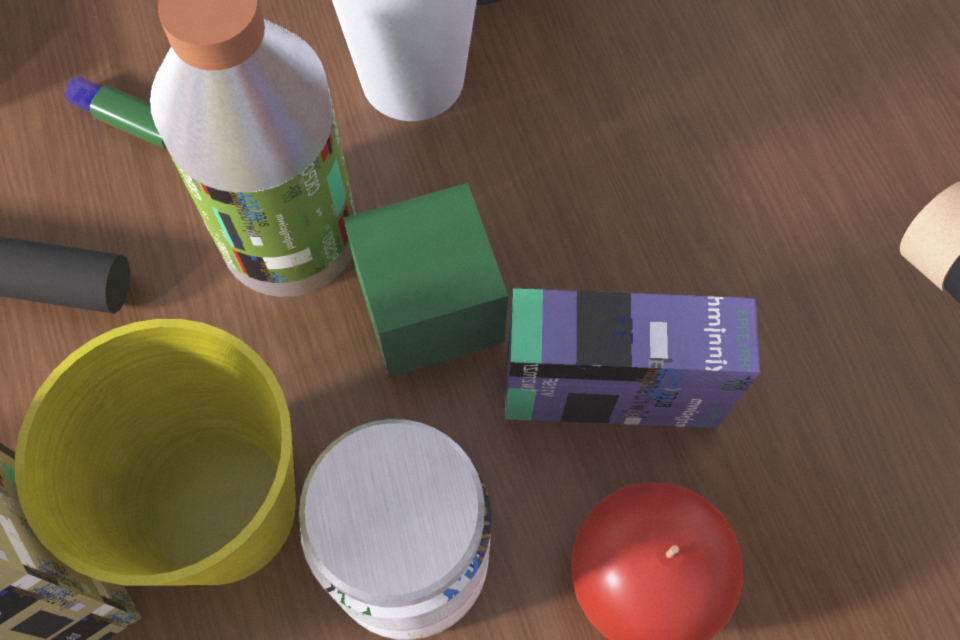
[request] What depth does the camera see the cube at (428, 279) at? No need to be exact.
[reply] 404 millimetres
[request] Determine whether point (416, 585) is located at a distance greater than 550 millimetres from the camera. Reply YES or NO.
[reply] NO
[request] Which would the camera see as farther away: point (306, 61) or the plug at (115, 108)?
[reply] the plug at (115, 108)
